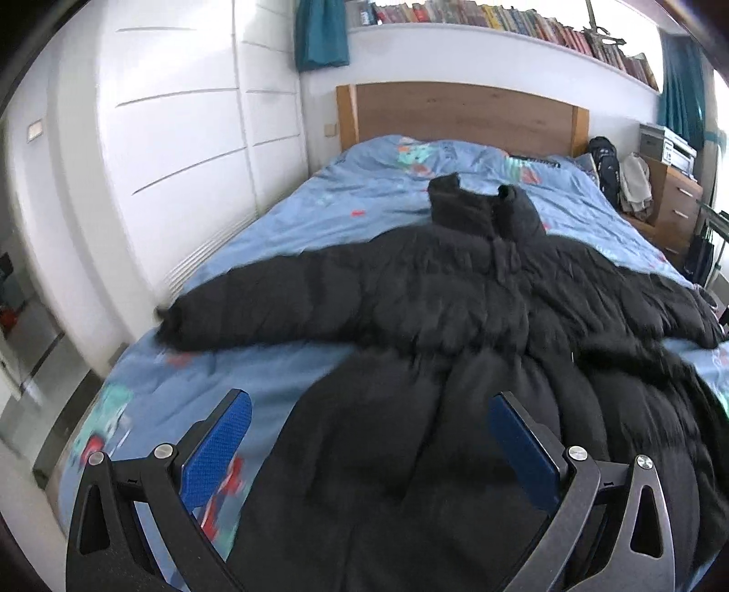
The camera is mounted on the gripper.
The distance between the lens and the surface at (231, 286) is 422mm.
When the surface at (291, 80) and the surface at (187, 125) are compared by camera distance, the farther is the surface at (291, 80).
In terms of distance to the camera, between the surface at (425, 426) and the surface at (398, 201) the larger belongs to the surface at (398, 201).
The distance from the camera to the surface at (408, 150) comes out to 1244mm.
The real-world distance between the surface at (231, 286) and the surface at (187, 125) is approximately 806mm.
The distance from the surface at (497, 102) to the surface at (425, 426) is 1764mm.
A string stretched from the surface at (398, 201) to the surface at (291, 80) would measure 1321mm.
